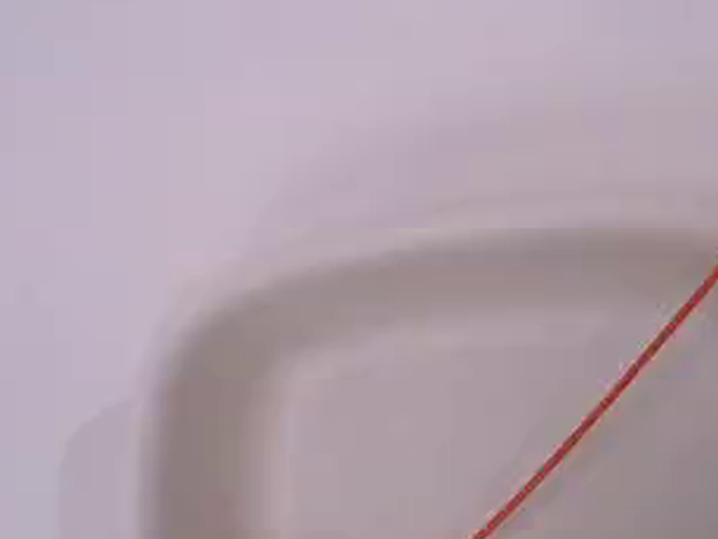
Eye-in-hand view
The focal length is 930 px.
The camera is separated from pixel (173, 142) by 13.6in.
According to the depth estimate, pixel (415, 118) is 12.2in from the camera.
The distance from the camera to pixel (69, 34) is 14.9in.
